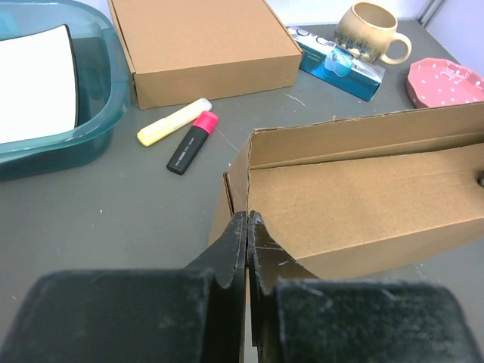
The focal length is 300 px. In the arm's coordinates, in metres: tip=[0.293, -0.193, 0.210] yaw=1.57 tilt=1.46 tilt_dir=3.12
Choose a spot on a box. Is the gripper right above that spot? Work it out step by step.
Box: at (210, 49)
Going straight down, the gripper lands at: (217, 301)
Offset right in the image ≈ -0.035 m
Offset up in the image ≈ 0.330 m
Image right, in the arm's axes = (cos(yaw), sin(yaw)) = (cos(1.57), sin(1.57)) = (0.001, 1.000)
Image up, in the arm's axes = (-sin(yaw), cos(yaw)) = (-1.000, 0.001)
Move = offset right × image right + offset up × image up = -0.035 × (0.001, 1.000) + 0.330 × (-1.000, 0.001) = (-0.330, -0.035) m
Target = tip + move = (0.293, -0.193) + (-0.330, -0.035) = (-0.037, -0.228) m
Length of the move = √((-0.330)² + (-0.035)²) = 0.332 m
Lined up (within 0.02 m)? 0.332 ≥ 0.02, so no
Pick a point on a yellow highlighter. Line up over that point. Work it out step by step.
Yellow highlighter: at (167, 125)
Going straight down, the gripper lands at: (217, 301)
Offset right in the image ≈ -0.082 m
Offset up in the image ≈ 0.219 m
Image right, in the arm's axes = (cos(yaw), sin(yaw)) = (cos(1.57), sin(1.57)) = (0.001, 1.000)
Image up, in the arm's axes = (-sin(yaw), cos(yaw)) = (-1.000, 0.001)
Move = offset right × image right + offset up × image up = -0.082 × (0.001, 1.000) + 0.219 × (-1.000, 0.001) = (-0.219, -0.082) m
Target = tip + move = (0.293, -0.193) + (-0.219, -0.082) = (0.074, -0.275) m
Length of the move = √((-0.219)² + (-0.082)²) = 0.234 m
Lined up already (within 0.02 m)? 0.234 ≥ 0.02, so no
